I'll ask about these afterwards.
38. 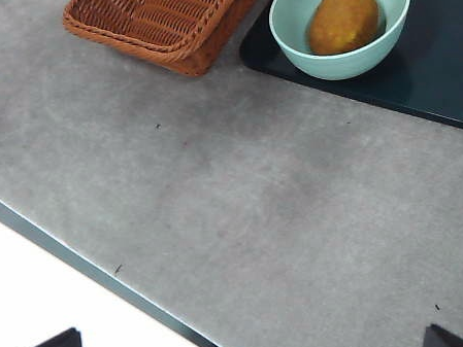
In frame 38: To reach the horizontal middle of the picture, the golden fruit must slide left.
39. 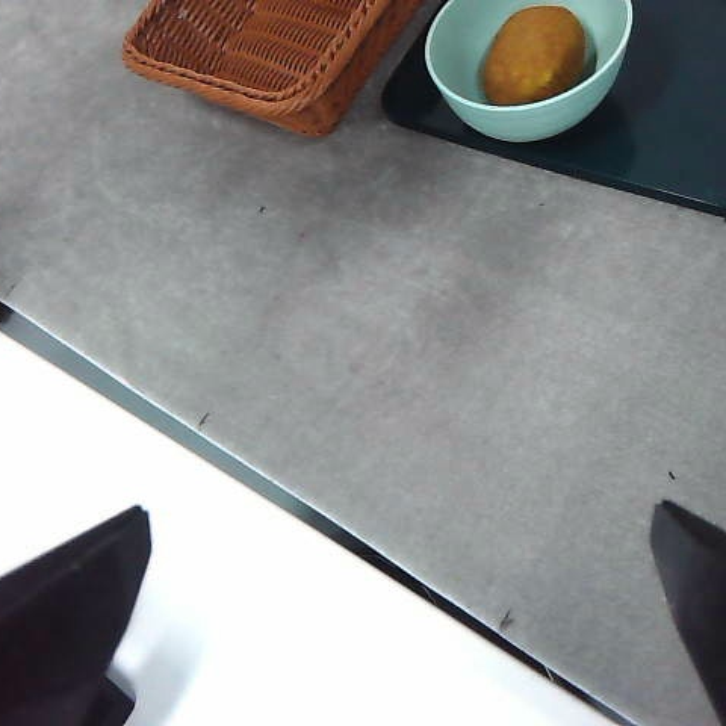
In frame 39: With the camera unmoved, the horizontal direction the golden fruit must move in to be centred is left.
